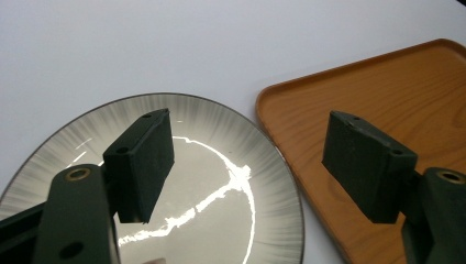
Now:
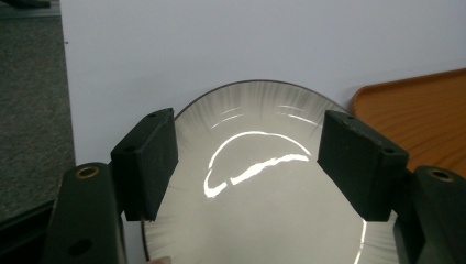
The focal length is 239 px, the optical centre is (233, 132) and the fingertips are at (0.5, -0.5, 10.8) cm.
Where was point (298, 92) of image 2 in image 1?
[187, 101]
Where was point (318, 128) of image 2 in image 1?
[217, 131]
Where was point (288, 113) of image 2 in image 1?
[184, 120]
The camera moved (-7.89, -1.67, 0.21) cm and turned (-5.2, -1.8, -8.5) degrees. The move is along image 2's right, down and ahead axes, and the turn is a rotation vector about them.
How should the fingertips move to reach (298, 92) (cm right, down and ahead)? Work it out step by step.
Match in image 1: (187, 101)
Lens distortion: small
With the camera's turn undone = (187, 101) rotated by (5.2, 1.8, 8.5) degrees = (201, 73)
Shift in x = 201 - 298 = -97 px
Pixels from centre = 201 - 233 = -32 px
Depth = (focal length × move right - pixels from centre × move ahead) / shift = (239 × (-7.89) - (-32) × 0.21) / (-97) = (-1885.71 - (-6.72)) / (-97) = -1878.99 / (-97) = 19.4 cm
Right of the camera = (x - centre x) × depth / focal length = (298 - 233) × 19.4 / 239 = 5.3 cm
Down from the camera = (y - centre y) × depth / focal length = (92 - 132) × 19.4 / 239 = -3.2 cm
From the fingertips = (right, down, depth) - fingertips = (5.3, -3.2, 19.4) - (0.5, -0.5, 10.8) = (4.8, -2.7, 8.6) cm
Between the fingers? no
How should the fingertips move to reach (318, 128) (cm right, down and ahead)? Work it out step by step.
Match in image 1: (217, 131)
Lens distortion: small
With the camera's turn undone = (217, 131) rotated by (5.2, 1.8, 8.5) degrees = (226, 108)
Shift in x = 226 - 318 = -92 px
Pixels from centre = 226 - 233 = -7 px
Depth = (focal length × move right - pixels from centre × move ahead) / shift = (239 × (-7.89) - (-7) × 0.21) / (-92) = (-1885.71 - (-1.47)) / (-92) = -1884.24 / (-92) = 20.5 cm
Right of the camera = (x - centre x) × depth / focal length = (318 - 233) × 20.5 / 239 = 7.3 cm
Down from the camera = (y - centre y) × depth / focal length = (128 - 132) × 20.5 / 239 = -0.3 cm
From the fingertips = (right, down, depth) - fingertips = (7.3, -0.3, 20.5) - (0.5, -0.5, 10.8) = (6.8, 0.2, 9.7) cm
Between the fingers? no
